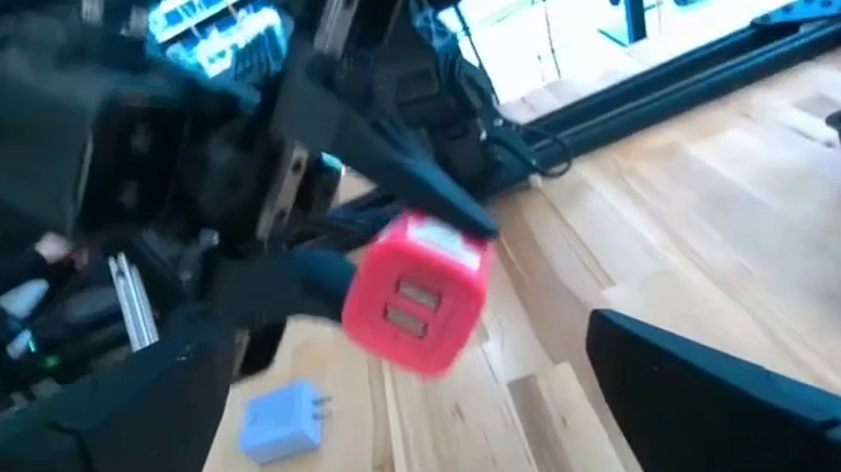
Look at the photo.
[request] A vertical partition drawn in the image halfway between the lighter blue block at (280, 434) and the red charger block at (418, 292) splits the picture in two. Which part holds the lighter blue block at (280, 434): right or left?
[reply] left
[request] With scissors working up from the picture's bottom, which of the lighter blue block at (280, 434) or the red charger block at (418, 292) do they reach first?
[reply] the lighter blue block
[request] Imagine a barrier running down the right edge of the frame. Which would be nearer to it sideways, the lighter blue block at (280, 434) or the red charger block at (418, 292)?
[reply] the red charger block
